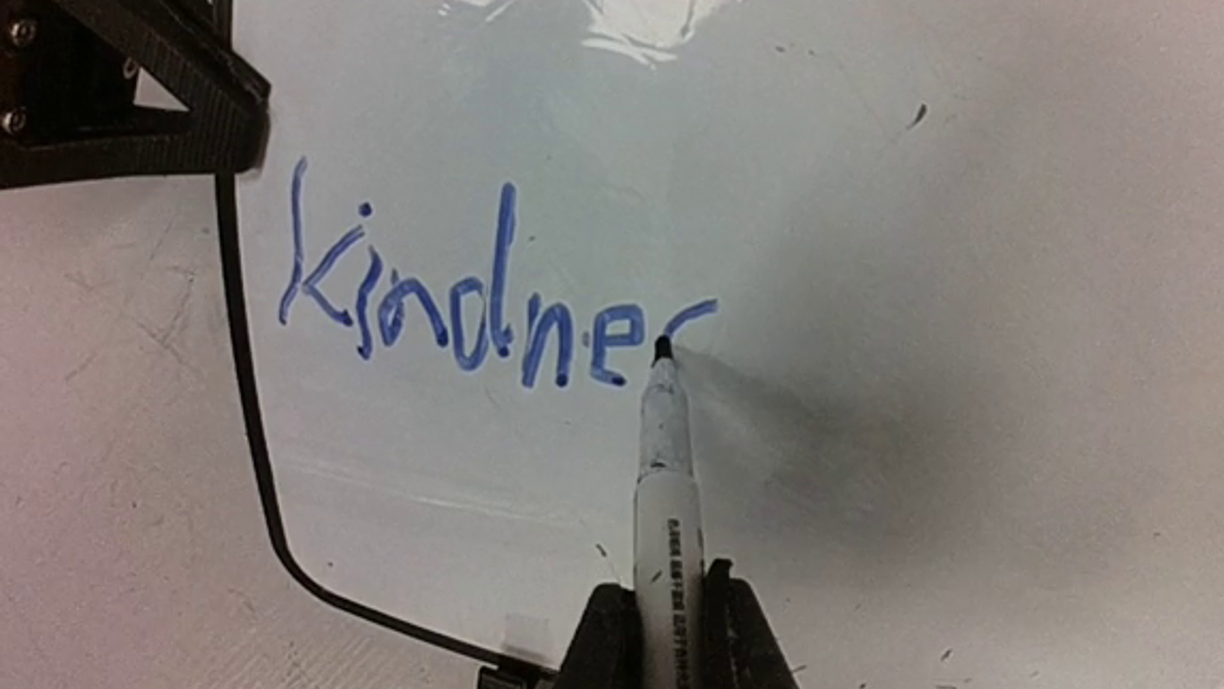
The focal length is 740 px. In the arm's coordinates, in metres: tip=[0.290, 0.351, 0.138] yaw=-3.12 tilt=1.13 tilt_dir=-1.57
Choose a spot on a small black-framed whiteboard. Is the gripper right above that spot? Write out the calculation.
Small black-framed whiteboard: at (960, 267)
Where the gripper would land: (682, 616)
Gap right in the image ≈ 0.049 m
Gap up in the image ≈ 0.055 m
Image right, in the arm's axes = (cos(yaw), sin(yaw)) = (cos(-3.12), sin(-3.12)) = (-1.000, -0.022)
Image up, in the arm's axes = (-sin(yaw), cos(yaw)) = (0.022, -1.000)
Move = gap right · image right + gap up · image up = 0.049 · (-1.000, -0.022) + 0.055 · (0.022, -1.000) = (-0.048, -0.056) m
Goal = tip + move = (0.290, 0.351) + (-0.048, -0.056) = (0.242, 0.295) m
Length of the move = √((-0.048)² + (-0.056)²) = 0.074 m
Lined up (within 0.02 m)? 0.074 ≥ 0.02, so no
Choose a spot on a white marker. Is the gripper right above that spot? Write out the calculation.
White marker: at (666, 478)
Where the gripper would land: (682, 616)
Gap right in the image ≈ -0.002 m
Gap up in the image ≈ 0.021 m
Image right, in the arm's axes = (cos(yaw), sin(yaw)) = (cos(-3.12), sin(-3.12)) = (-1.000, -0.022)
Image up, in the arm's axes = (-sin(yaw), cos(yaw)) = (0.022, -1.000)
Move = gap right · image right + gap up · image up = -0.002 · (-1.000, -0.022) + 0.021 · (0.022, -1.000) = (0.002, -0.021) m
Goal = tip + move = (0.290, 0.351) + (0.002, -0.021) = (0.292, 0.330) m
Length of the move = √(0.002² + (-0.021)²) = 0.021 m
Lined up (within 0.02 m)? 0.021 ≥ 0.02, so no
